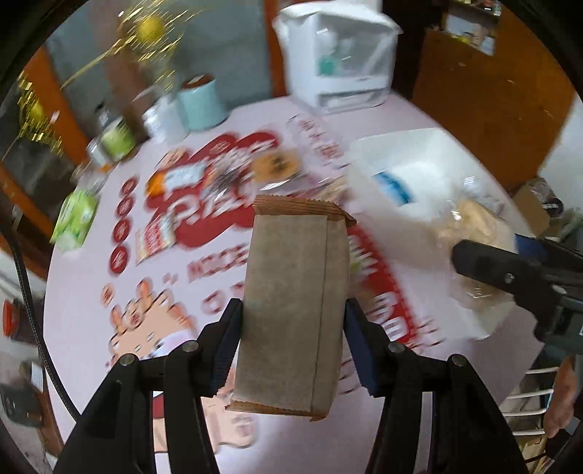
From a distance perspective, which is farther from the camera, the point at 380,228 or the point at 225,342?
the point at 380,228

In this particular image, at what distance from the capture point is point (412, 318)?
0.842 ft

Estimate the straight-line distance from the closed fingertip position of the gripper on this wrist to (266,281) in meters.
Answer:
0.023

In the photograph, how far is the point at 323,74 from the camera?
389 mm

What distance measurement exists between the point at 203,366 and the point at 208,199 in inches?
13.56

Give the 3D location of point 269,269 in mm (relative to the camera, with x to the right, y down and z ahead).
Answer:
(-11, 12, 123)

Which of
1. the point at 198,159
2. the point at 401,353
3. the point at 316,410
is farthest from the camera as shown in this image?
the point at 198,159

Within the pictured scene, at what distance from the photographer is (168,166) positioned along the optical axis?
0.432 metres

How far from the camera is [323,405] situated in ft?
0.309

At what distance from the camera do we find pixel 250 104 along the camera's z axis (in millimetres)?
547

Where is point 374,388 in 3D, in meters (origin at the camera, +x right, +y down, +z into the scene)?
(0.032, 0.053, 0.068)

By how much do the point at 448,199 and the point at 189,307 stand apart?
1.595 ft

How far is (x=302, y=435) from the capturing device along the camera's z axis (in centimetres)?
19.6

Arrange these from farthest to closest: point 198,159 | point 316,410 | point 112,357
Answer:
point 198,159 → point 112,357 → point 316,410

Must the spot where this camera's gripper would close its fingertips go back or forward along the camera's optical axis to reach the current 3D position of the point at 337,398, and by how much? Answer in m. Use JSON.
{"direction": "forward", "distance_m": 0.087}

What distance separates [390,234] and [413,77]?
2920mm

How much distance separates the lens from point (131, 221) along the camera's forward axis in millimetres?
362

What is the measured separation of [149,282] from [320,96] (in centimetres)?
51.7

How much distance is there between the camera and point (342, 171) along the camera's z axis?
38.7 cm

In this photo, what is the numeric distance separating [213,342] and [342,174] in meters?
0.372

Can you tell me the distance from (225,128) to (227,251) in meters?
0.355

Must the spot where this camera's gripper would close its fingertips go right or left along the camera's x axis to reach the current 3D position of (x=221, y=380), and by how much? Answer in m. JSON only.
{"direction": "left", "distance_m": 0.027}

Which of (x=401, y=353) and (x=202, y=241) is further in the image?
(x=202, y=241)

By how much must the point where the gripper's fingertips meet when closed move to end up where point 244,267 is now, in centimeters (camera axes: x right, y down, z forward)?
(-6.2, -0.6, 17.5)

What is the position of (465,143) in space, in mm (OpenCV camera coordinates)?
(1492, -878, 1311)

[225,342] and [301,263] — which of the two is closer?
[225,342]

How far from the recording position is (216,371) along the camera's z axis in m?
0.073
